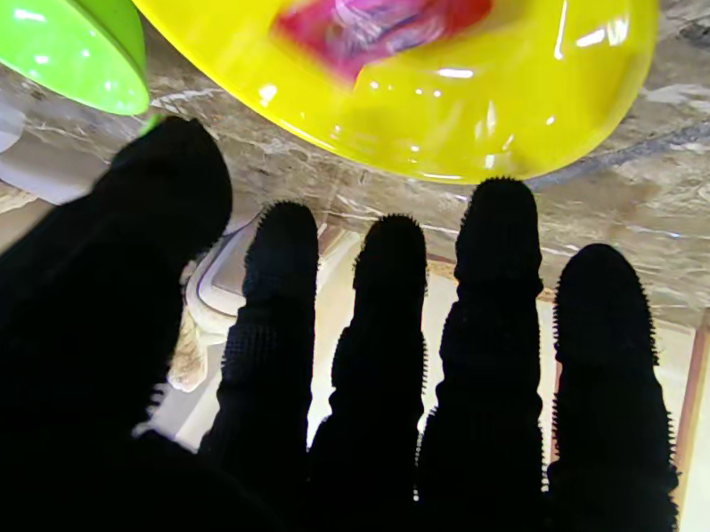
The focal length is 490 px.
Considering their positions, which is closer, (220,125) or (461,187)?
(461,187)

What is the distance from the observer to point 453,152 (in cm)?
17.5

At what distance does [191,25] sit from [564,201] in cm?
21.3

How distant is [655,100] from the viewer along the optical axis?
0.591ft

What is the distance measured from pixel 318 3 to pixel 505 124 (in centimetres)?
7.4

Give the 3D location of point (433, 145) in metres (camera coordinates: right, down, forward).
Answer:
(0.028, -0.044, 0.178)

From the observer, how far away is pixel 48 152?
0.695 metres

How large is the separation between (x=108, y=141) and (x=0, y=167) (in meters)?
0.306

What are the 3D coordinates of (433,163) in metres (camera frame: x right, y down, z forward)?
(0.029, -0.038, 0.181)

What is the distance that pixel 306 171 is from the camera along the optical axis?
389 millimetres

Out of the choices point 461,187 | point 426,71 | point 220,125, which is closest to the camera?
point 426,71

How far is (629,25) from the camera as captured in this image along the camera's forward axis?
0.097m

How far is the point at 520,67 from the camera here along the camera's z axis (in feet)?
0.481

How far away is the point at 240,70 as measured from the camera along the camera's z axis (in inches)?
6.75

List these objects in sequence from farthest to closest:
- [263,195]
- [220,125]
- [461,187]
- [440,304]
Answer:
[263,195] → [440,304] → [220,125] → [461,187]

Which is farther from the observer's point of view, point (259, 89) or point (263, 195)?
point (263, 195)

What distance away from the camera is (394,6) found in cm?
15.1

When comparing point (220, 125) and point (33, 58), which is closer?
point (33, 58)

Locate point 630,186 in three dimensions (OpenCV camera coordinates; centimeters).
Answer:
(13.2, -3.8, 23.9)

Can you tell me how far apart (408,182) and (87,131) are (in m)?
0.401

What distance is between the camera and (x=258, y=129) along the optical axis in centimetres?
34.4

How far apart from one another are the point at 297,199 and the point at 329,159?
0.131 metres
